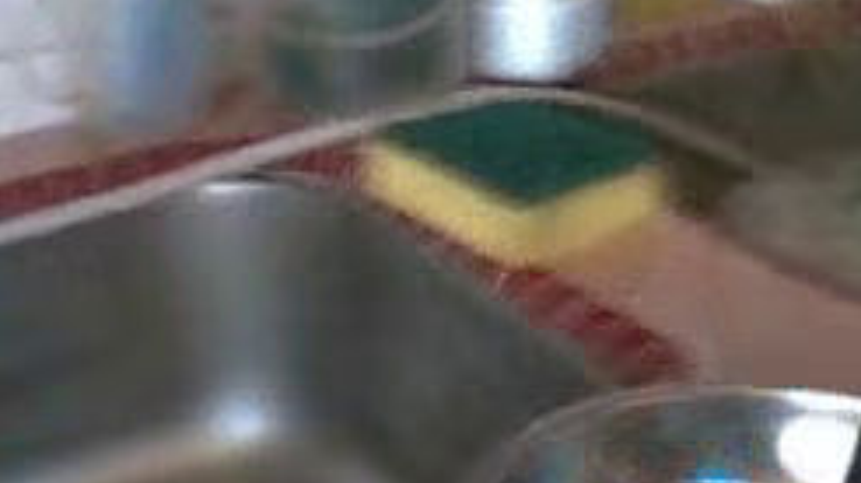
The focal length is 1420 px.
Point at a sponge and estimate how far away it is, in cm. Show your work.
Pixel: (526, 180)
Endpoints: (365, 183), (659, 183)
Apparent size = 659 − 365 = 294 px
True size ≈ 11.3 cm
Depth = focal length × true size ÷ apparent size = 1420 × 11.3 ÷ 294 = 54.6 cm
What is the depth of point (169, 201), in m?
0.611
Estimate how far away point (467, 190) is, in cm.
51.1
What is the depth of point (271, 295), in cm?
62.7
